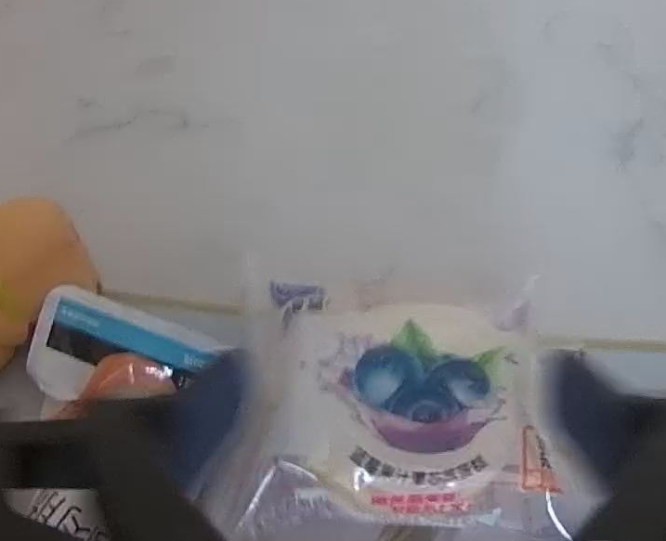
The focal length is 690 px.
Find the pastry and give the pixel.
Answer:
[408, 403]

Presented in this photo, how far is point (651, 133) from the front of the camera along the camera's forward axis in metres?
0.263

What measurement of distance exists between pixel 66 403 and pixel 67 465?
0.131 m

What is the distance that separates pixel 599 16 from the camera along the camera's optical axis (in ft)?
1.040

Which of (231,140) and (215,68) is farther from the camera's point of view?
(215,68)

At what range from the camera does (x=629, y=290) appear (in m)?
0.220

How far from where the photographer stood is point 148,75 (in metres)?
0.322

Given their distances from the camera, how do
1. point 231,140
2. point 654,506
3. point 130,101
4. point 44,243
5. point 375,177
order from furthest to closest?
point 130,101 → point 231,140 → point 375,177 → point 44,243 → point 654,506

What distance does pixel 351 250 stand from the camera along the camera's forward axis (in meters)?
0.244

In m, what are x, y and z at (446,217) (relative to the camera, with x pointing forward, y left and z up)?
(0.248, -0.041, 0.019)

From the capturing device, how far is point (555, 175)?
0.255m

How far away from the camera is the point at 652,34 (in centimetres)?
30.4

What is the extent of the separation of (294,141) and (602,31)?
0.165 metres

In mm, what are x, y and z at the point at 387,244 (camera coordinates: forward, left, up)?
(244, -19, 9)

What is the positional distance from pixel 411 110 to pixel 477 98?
30mm

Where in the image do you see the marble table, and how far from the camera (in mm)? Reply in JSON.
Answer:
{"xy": [417, 87], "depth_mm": 295}

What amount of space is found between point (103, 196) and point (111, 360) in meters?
0.096

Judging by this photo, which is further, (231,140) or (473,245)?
(231,140)

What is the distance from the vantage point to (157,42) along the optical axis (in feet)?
1.111

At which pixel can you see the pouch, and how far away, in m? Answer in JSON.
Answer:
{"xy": [111, 347], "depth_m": 0.204}
